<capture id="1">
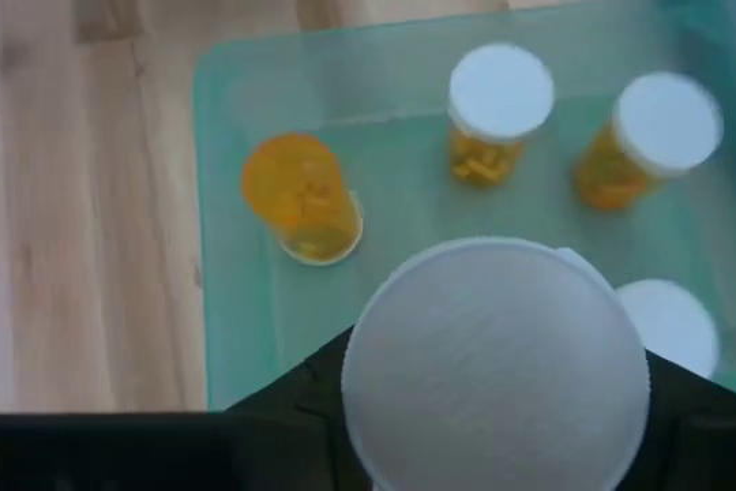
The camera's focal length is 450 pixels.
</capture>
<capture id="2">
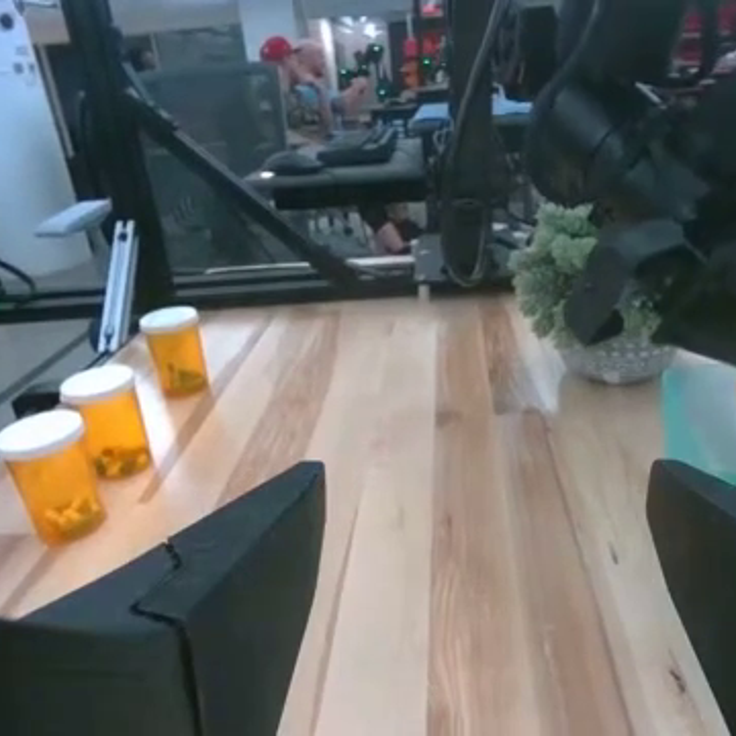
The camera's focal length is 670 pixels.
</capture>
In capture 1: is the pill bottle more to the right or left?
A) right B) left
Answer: A) right
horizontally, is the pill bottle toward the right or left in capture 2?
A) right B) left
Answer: B) left
